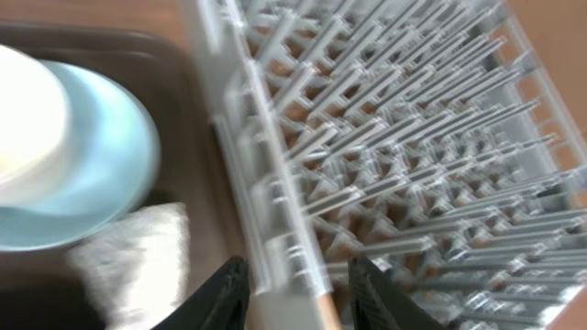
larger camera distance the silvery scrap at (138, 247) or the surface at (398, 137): the surface at (398, 137)
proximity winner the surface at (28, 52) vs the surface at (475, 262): the surface at (28, 52)
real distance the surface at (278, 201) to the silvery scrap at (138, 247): 95mm
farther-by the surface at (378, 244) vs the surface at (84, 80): 103mm
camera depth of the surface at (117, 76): 250mm
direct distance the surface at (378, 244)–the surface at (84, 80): 275mm
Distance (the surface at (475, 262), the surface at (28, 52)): 483mm
